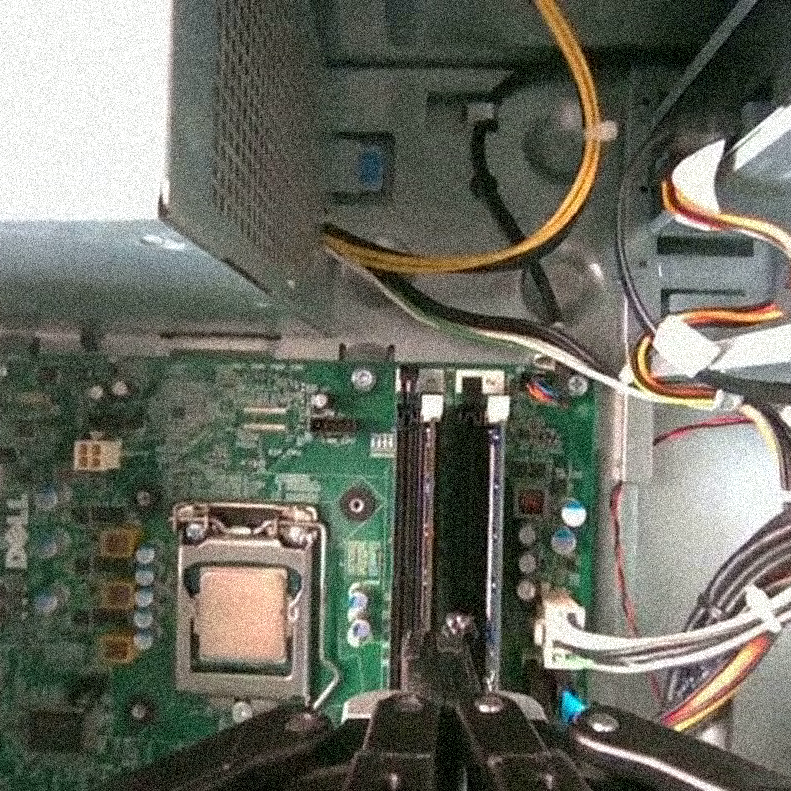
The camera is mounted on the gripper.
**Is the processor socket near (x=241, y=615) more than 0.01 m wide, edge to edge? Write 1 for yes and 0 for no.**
1

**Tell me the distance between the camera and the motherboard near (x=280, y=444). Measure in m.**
About 0.226 m.

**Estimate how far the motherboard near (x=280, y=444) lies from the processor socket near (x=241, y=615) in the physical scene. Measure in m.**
About 0.059 m.

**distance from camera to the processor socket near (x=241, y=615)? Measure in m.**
About 0.220 m.

